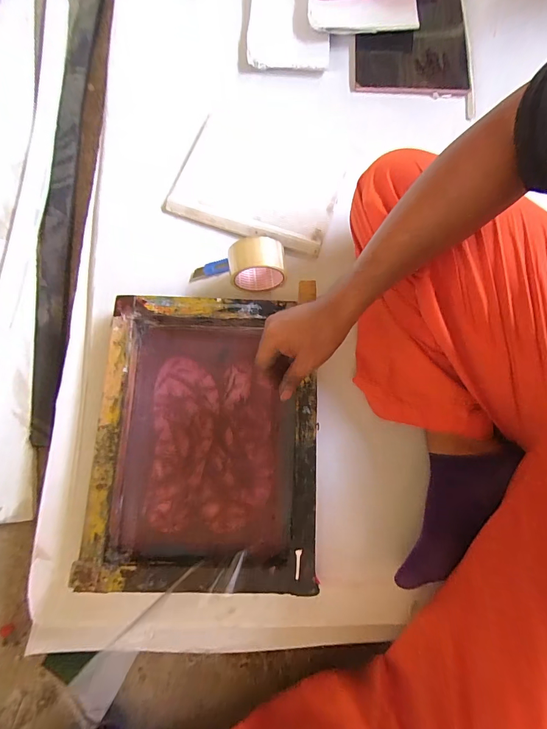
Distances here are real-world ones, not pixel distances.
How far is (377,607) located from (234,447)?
0.970 feet

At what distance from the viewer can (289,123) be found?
721 mm

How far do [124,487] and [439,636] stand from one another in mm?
432

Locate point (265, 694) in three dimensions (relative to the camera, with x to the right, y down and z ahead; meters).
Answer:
(-0.007, 0.469, 0.507)

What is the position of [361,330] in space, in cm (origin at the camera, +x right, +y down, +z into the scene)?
(13.2, -5.0, 50.6)

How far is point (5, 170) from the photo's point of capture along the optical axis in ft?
2.39

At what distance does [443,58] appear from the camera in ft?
2.30

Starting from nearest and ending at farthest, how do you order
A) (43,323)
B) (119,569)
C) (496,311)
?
1. (496,311)
2. (119,569)
3. (43,323)

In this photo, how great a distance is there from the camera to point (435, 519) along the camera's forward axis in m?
0.46

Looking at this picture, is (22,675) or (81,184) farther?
(81,184)

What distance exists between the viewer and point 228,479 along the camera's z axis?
518 millimetres

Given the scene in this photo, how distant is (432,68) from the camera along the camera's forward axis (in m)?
0.72

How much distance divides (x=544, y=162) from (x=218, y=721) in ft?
2.45

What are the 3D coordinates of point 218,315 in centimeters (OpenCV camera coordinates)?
(-8.0, -7.6, 54.7)

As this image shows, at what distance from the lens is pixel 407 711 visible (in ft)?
1.25

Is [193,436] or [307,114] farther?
[307,114]

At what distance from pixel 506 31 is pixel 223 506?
3.364 feet

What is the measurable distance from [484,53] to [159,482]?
38.51 inches

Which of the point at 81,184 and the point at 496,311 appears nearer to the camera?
the point at 496,311

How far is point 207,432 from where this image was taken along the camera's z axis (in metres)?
0.54

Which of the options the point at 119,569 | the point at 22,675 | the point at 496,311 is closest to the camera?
the point at 496,311

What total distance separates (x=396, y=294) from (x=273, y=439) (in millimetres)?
273

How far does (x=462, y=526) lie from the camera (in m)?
0.44
